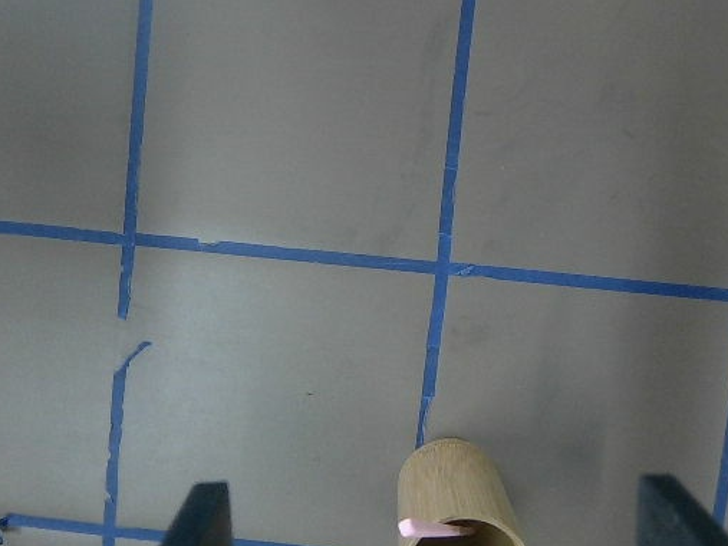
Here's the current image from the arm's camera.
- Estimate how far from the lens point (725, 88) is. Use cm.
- 47.9 centimeters
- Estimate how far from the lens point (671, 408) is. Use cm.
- 51.1 centimeters
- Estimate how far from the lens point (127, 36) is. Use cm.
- 50.4 centimeters
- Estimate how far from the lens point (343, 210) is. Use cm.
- 50.9 centimeters
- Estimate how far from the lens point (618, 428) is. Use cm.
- 51.6 centimeters
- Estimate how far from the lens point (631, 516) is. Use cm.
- 52.3 centimeters
